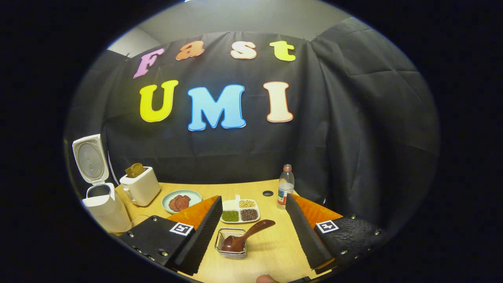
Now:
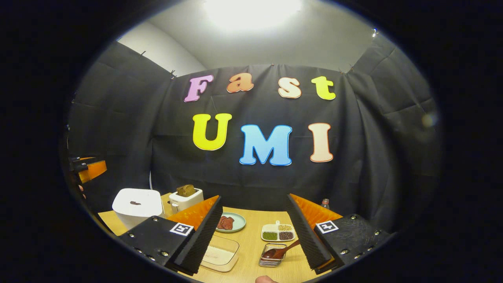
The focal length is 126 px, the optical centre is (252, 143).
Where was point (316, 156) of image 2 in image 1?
[274, 115]
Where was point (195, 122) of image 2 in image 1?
[142, 95]
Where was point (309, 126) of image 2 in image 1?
[264, 85]
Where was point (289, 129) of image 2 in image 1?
[241, 88]
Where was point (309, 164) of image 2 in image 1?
[266, 125]
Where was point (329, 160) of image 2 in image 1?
[289, 120]
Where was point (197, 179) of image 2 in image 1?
[150, 157]
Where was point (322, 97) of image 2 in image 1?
[280, 58]
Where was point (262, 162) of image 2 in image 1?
[213, 126]
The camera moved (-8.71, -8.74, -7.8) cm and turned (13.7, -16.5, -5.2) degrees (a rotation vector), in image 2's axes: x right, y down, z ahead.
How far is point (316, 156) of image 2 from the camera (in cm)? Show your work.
In image 1: (274, 115)
Lens distortion: too large to triangulate
Estimated depth ≈ 77.8 cm
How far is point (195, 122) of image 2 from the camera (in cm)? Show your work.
In image 1: (142, 95)
Lens distortion: too large to triangulate
Estimated depth ≈ 93.7 cm
